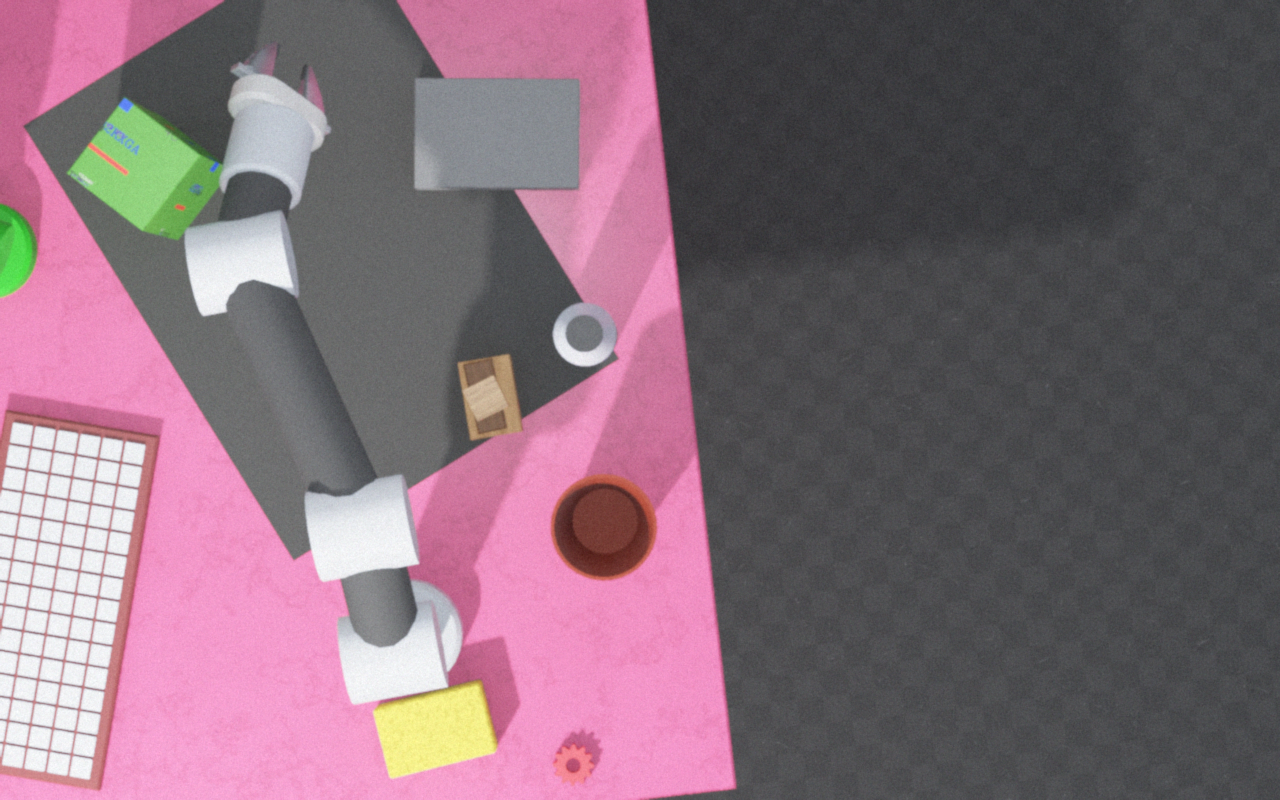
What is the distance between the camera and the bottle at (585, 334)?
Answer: 2.60 meters
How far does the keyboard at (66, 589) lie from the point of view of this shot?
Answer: 2.74 meters
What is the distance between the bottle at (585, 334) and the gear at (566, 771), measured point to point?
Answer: 0.39 meters
